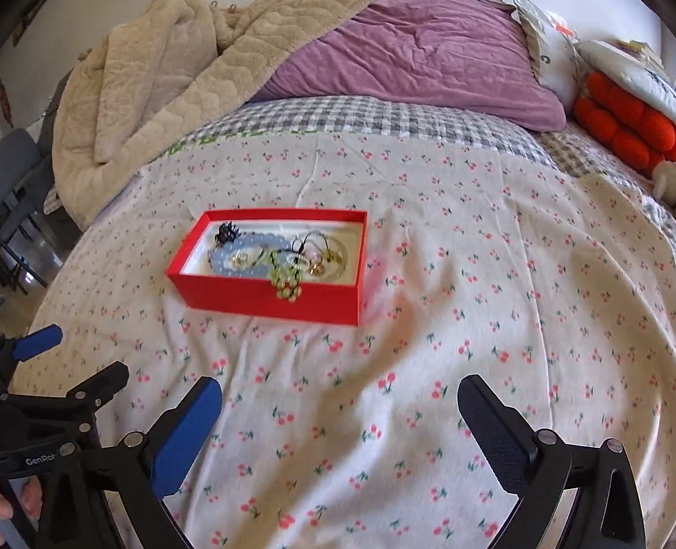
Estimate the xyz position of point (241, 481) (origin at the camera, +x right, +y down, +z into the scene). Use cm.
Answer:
(-7.4, 15.3, 16.2)

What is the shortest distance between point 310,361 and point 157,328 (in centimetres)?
17.1

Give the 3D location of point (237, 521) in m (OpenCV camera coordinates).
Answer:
(-0.076, 0.179, 0.138)

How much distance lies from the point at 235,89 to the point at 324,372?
651mm

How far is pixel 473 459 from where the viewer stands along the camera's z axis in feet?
0.508

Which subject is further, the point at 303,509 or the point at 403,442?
the point at 403,442

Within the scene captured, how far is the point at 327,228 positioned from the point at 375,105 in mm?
385

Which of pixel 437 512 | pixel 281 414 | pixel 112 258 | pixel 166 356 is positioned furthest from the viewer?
pixel 112 258

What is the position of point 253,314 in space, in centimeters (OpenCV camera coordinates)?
(-7.9, 3.6, 25.3)

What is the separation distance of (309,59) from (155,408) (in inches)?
28.24

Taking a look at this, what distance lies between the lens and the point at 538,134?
19.69 inches

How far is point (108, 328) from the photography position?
0.256 metres

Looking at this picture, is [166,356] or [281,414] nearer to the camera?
[281,414]

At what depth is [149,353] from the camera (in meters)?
0.234

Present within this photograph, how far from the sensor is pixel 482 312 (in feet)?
0.756

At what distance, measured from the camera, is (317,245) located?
0.265 metres

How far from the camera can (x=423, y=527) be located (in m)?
0.127

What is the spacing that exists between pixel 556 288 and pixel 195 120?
723mm

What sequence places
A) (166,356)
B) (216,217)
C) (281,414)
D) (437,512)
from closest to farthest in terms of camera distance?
(437,512)
(281,414)
(166,356)
(216,217)

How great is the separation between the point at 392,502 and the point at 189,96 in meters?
0.829

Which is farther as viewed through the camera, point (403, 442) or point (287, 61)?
point (287, 61)

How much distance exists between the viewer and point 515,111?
482 mm

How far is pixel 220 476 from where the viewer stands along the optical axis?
0.163 m
